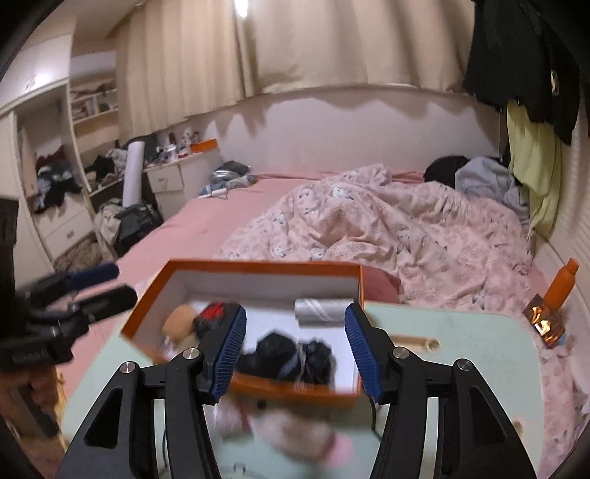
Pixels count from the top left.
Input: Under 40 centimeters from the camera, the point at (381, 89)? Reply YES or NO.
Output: NO.
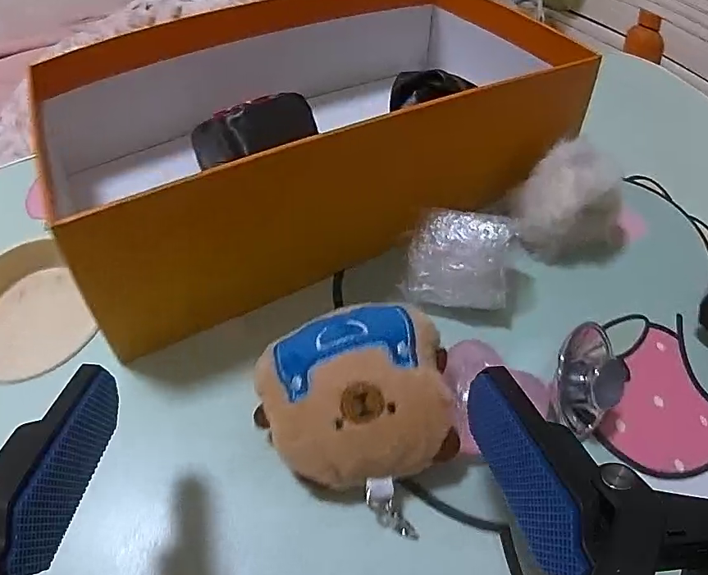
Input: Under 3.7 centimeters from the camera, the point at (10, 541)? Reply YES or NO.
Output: NO.
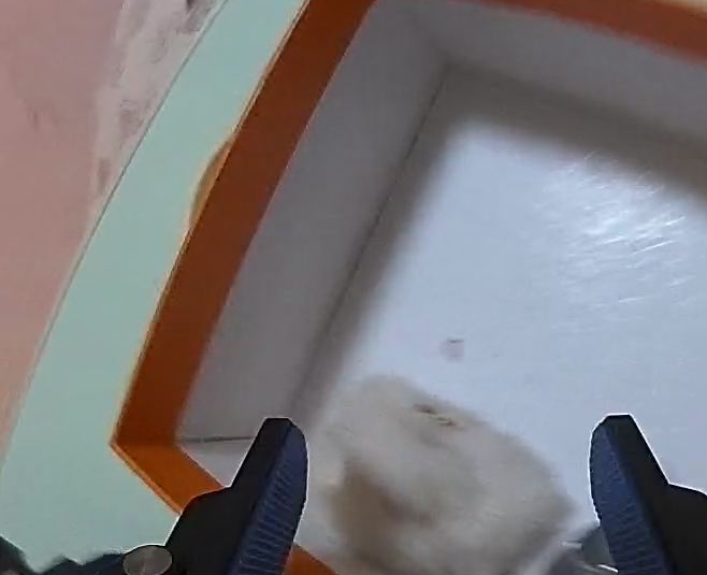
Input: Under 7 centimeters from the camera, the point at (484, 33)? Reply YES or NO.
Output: NO.
